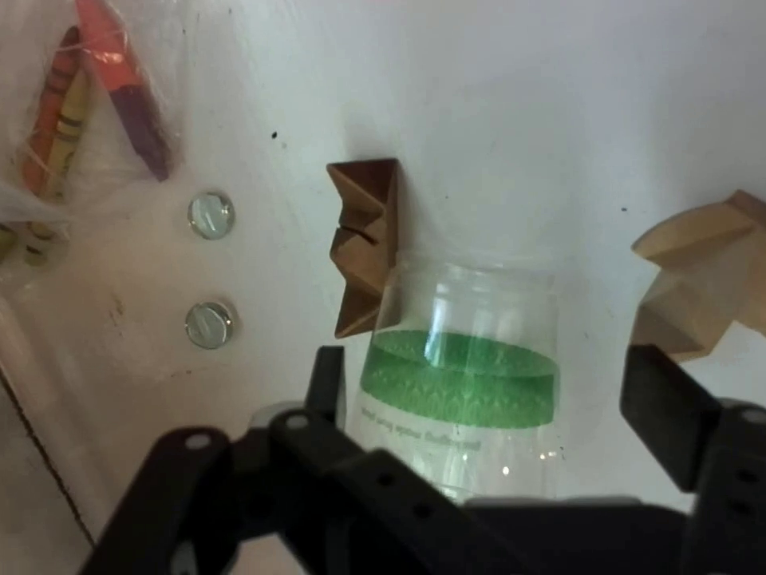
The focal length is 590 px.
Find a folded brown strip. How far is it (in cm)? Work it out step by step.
Position in the image: (369, 244)
Edge pixels: (363, 161), (369, 331)
Apparent size = √((369 − 363)² + (331 − 161)²) = 170 px
Real size ≈ 6.1 cm
Distance = focal length × real size ÷ apparent size = 590 × 6.1 ÷ 170 = 21.2 cm
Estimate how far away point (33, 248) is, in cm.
25.0
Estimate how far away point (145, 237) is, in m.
0.239
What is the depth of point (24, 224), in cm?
24.1
